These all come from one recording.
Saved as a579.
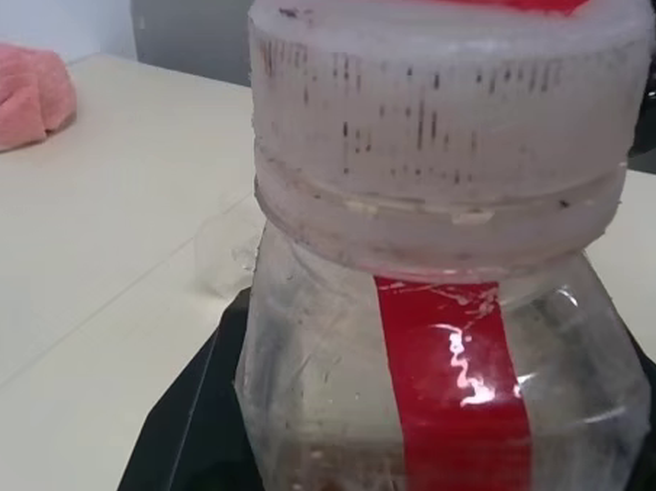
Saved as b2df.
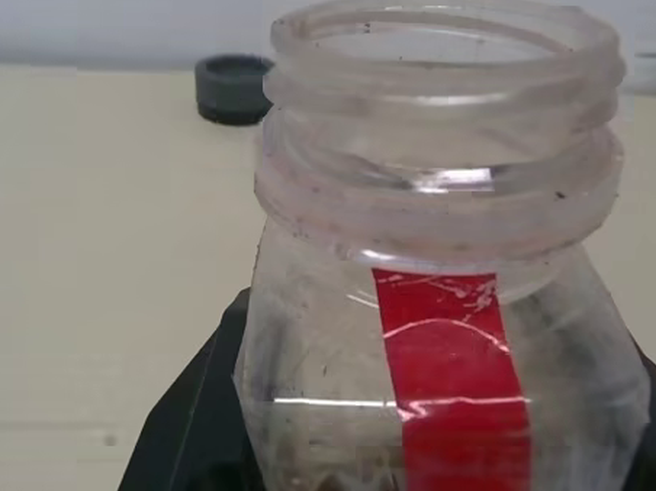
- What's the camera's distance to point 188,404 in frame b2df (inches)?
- 2.7 inches.
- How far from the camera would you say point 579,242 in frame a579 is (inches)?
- 2.3 inches.
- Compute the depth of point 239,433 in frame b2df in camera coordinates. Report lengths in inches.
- Roughly 2.5 inches from the viewpoint.
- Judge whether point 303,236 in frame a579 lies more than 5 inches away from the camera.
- No
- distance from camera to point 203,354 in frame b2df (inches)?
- Somewhere near 2.9 inches.
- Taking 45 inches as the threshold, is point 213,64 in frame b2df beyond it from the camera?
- No
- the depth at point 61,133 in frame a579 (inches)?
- About 23.7 inches.
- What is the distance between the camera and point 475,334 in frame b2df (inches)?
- Point 475,334 in frame b2df sits about 2.5 inches away.
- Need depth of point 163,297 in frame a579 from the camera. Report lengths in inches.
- Close to 15.1 inches.
